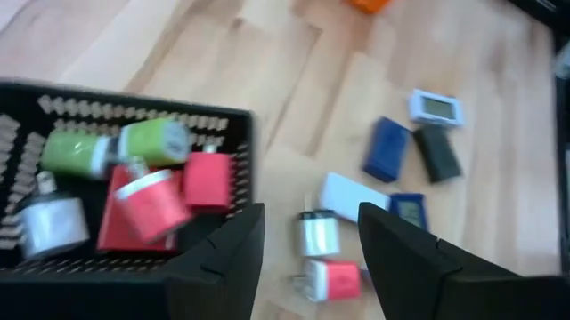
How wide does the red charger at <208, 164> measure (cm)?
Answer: 3
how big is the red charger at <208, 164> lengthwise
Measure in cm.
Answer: 5
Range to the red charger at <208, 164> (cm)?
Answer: 20
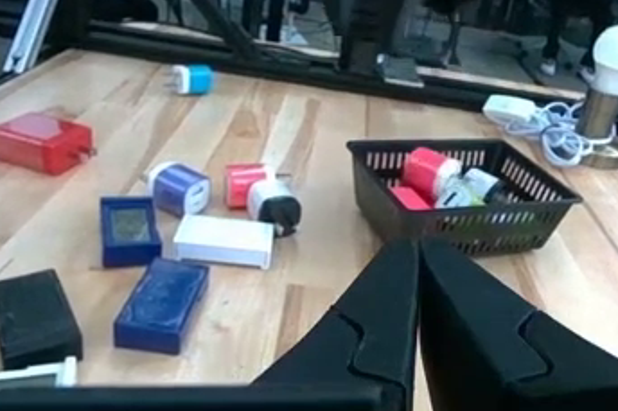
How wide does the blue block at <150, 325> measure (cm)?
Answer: 4
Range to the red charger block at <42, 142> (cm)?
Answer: 44
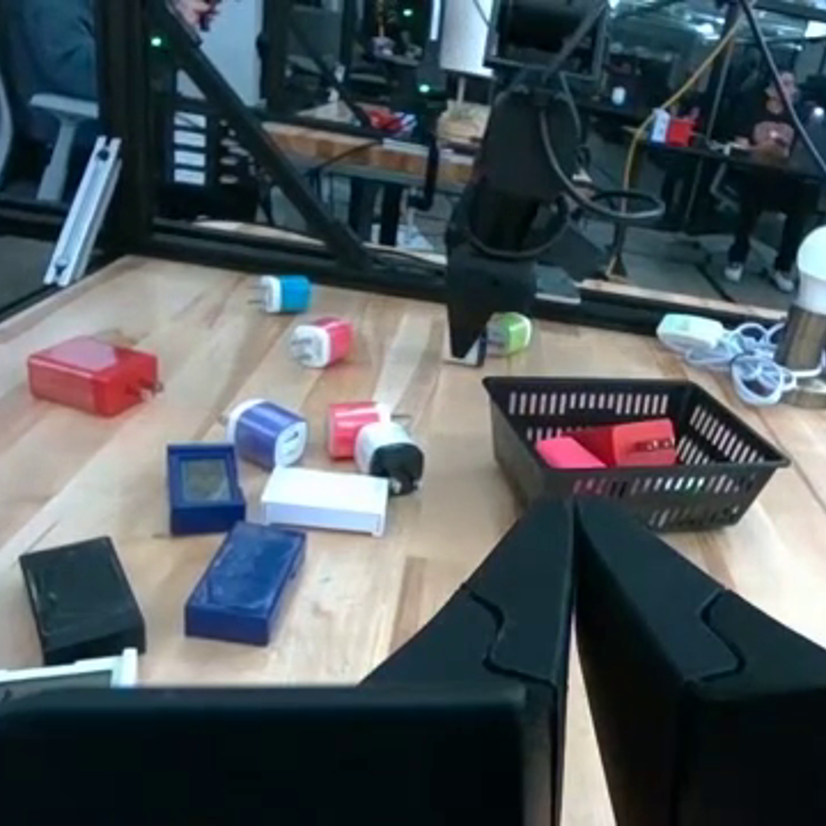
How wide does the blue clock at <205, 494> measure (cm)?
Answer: 3
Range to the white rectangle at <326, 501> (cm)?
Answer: 38
